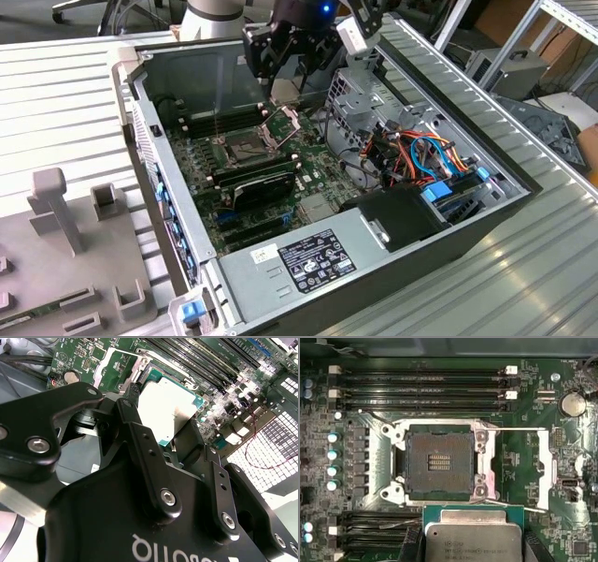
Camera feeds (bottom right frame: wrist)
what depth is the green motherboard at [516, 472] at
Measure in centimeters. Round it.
~30 centimeters.

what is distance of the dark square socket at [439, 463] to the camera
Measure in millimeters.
~297 millimeters.

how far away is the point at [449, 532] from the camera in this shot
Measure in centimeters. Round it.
~15 centimeters.

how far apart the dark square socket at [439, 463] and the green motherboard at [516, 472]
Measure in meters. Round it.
~0.07 meters.

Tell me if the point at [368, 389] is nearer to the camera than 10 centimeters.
Nope.

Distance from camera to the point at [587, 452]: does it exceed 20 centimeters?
Yep.

